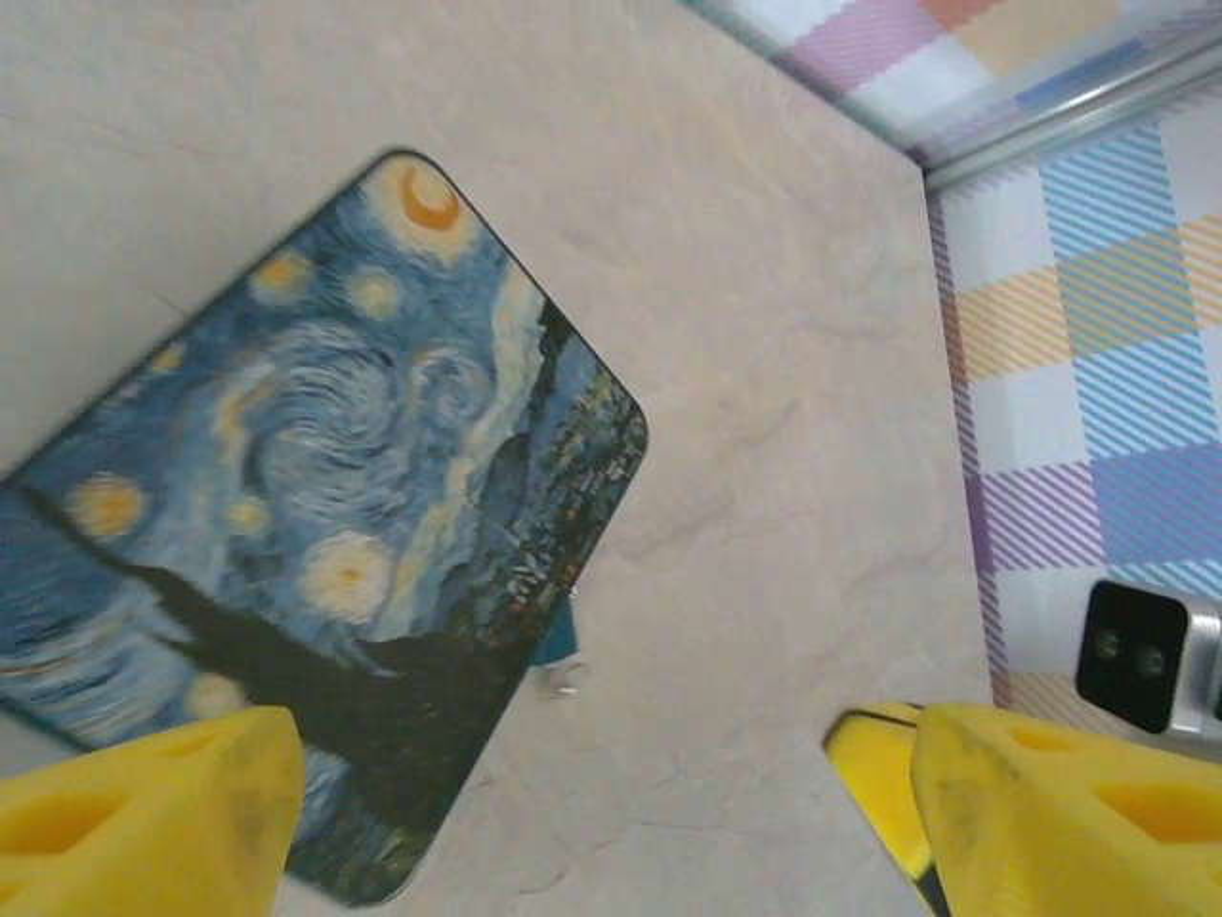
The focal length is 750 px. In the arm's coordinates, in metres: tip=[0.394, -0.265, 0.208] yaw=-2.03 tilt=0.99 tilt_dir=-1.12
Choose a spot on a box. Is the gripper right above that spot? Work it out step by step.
Box: at (327, 554)
Going straight down, the gripper lands at: (179, 700)
Offset right in the image ≈ 0.009 m
Offset up in the image ≈ 0.037 m
Image right, in the arm's axes = (cos(yaw), sin(yaw)) = (cos(-2.03), sin(-2.03)) = (-0.443, -0.896)
Image up, in the arm's axes = (-sin(yaw), cos(yaw)) = (0.896, -0.443)
Move = offset right × image right + offset up × image up = 0.009 × (-0.443, -0.896) + 0.037 × (0.896, -0.443) = (0.029, -0.024) m
New position = tip + move = (0.394, -0.265) + (0.029, -0.024) = (0.423, -0.289) m
Length of the move = √(0.029² + (-0.024)²) = 0.038 m
Lined up (within 0.02 m)? 0.038 ≥ 0.02, so no
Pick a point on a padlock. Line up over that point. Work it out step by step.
Padlock: at (558, 656)
Going straight down, the gripper lands at: (179, 700)
Offset right in the image ≈ 0.138 m
Offset up in the image ≈ 0.014 m
Image right, in the arm's axes = (cos(yaw), sin(yaw)) = (cos(-2.03), sin(-2.03)) = (-0.443, -0.896)
Image up, in the arm's axes = (-sin(yaw), cos(yaw)) = (0.896, -0.443)
Move = offset right × image right + offset up × image up = 0.138 × (-0.443, -0.896) + 0.014 × (0.896, -0.443) = (-0.049, -0.130) m
New position = tip + move = (0.394, -0.265) + (-0.049, -0.130) = (0.345, -0.395) m
Length of the move = √((-0.049)² + (-0.130)²) = 0.139 m
Lined up already (within 0.02 m)? 0.139 ≥ 0.02, so no
